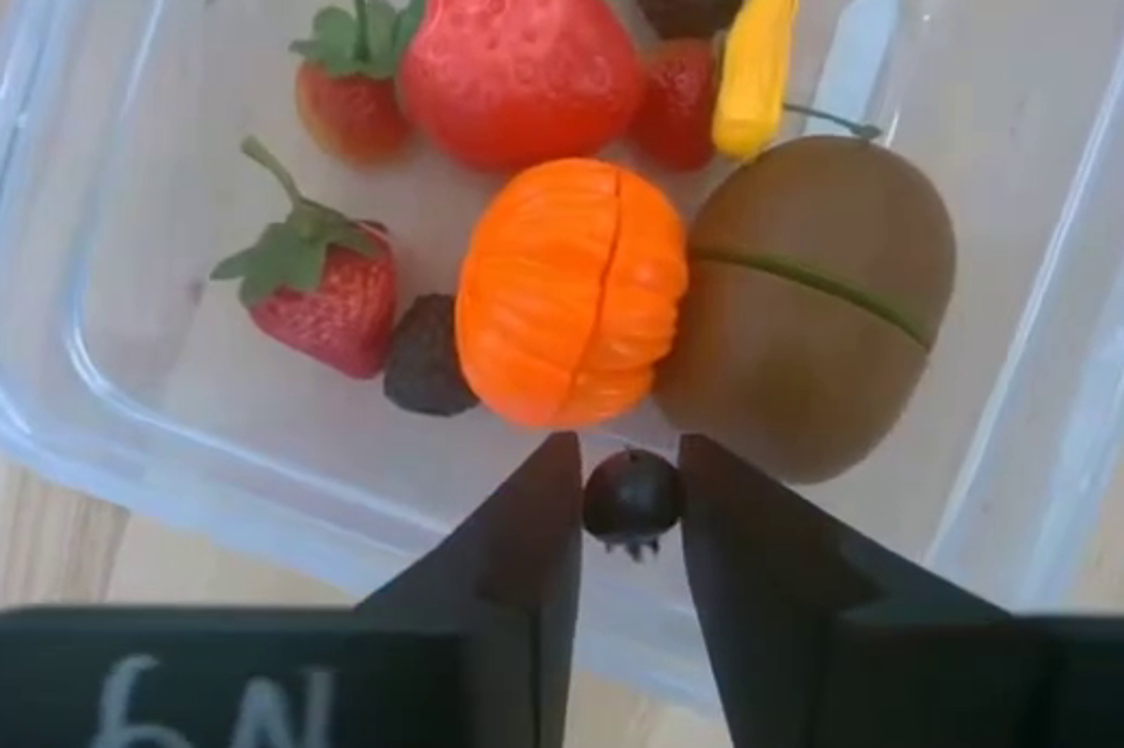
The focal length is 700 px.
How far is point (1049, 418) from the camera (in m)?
0.17
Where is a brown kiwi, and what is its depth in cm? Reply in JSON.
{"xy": [815, 305], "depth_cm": 12.2}
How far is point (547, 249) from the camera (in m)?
0.12
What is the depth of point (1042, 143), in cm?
16.5
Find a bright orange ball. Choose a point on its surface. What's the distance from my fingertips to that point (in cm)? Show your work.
Where the fingertips would meet: at (623, 487), depth ≈ 10.9 cm
Bright orange ball: at (573, 290), depth ≈ 12.3 cm
Forward = object depth − fingertip depth = 12.3 − 10.9 = 1.4 cm
Right of the fingertips ≈ -0.7 cm
Down from the fingertips ≈ -3.2 cm
Total distance = √(forward² + right² + down²) = √(1.4² + (-0.7)² + (-3.2)²) = 3.6 cm
